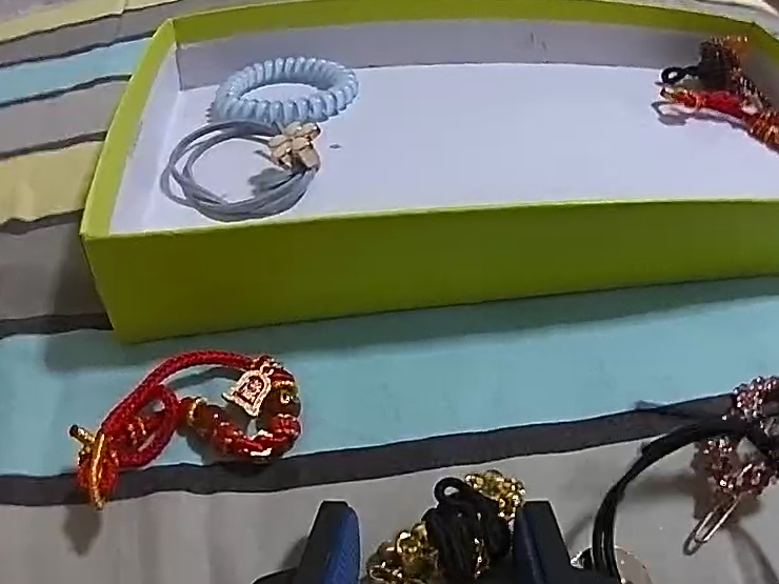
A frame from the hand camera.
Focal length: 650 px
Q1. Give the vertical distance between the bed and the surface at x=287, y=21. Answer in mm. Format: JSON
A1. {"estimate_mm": 23}

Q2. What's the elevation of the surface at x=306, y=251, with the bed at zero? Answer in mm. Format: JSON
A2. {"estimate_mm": 26}

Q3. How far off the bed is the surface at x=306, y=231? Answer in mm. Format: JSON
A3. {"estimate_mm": 32}

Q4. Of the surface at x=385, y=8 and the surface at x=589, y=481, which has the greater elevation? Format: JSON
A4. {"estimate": "surface at x=385, y=8"}

